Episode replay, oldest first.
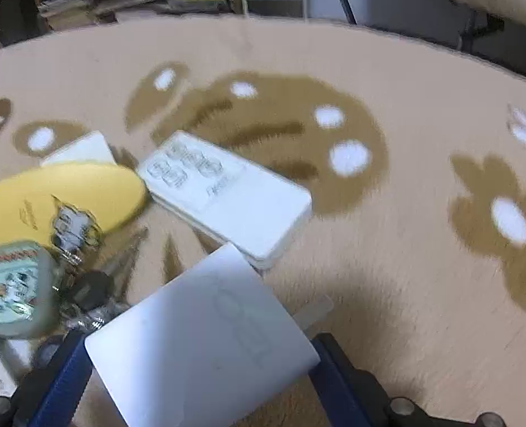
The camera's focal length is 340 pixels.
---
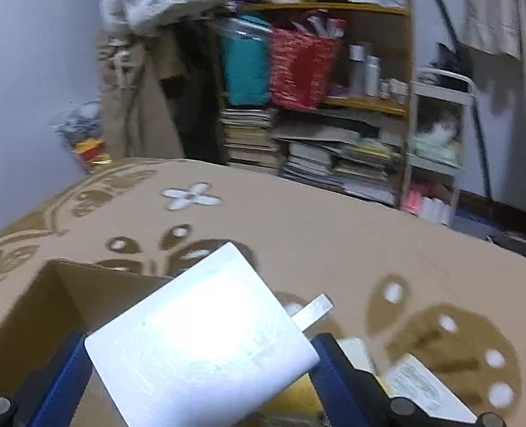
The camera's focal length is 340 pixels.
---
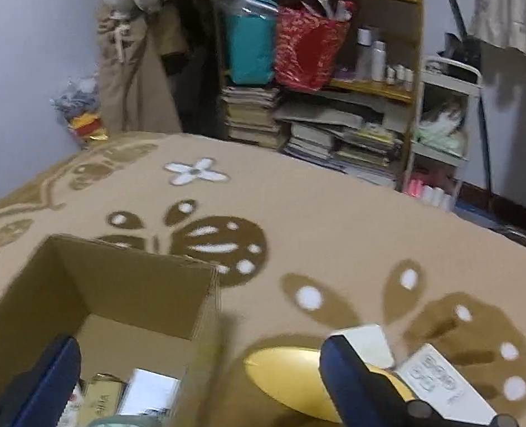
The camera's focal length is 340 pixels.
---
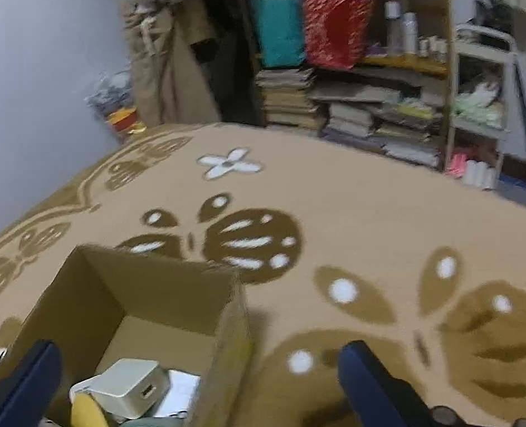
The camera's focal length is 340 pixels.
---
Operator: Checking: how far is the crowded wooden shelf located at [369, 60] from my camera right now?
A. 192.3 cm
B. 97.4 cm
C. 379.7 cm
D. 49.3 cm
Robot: B. 97.4 cm
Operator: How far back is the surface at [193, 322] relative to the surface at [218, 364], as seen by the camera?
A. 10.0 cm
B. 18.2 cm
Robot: A. 10.0 cm
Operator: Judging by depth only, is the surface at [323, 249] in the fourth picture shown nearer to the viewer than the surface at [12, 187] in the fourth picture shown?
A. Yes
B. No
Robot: A. Yes
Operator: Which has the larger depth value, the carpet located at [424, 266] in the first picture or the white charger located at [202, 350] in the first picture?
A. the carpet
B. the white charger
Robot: A. the carpet
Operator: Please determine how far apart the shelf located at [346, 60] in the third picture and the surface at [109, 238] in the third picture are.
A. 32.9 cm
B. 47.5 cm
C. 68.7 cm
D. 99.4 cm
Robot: D. 99.4 cm
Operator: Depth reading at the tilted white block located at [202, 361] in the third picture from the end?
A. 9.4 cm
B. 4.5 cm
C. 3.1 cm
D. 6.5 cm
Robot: A. 9.4 cm
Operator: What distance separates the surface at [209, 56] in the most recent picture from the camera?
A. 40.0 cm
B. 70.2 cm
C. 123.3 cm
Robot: C. 123.3 cm
